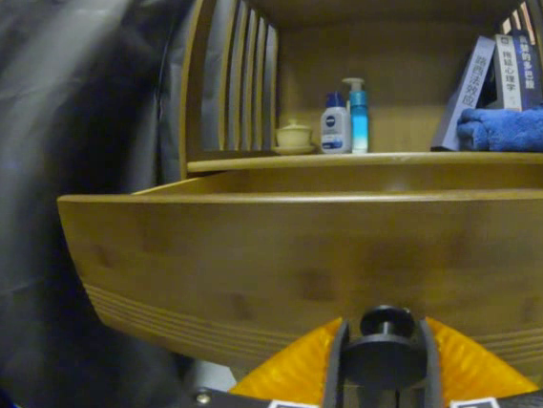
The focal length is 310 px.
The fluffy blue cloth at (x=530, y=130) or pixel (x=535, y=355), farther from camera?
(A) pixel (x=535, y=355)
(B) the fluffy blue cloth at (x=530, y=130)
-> (B) the fluffy blue cloth at (x=530, y=130)
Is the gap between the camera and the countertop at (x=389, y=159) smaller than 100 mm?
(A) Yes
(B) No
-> (B) No
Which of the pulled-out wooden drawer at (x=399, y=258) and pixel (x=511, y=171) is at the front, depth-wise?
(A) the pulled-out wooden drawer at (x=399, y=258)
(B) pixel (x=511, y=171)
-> (A) the pulled-out wooden drawer at (x=399, y=258)
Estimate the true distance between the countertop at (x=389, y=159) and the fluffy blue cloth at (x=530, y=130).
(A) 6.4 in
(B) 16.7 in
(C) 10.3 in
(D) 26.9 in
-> (A) 6.4 in
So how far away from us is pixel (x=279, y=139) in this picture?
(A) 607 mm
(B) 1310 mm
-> (A) 607 mm
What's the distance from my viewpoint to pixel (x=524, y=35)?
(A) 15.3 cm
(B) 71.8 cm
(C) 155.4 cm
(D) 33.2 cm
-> (D) 33.2 cm
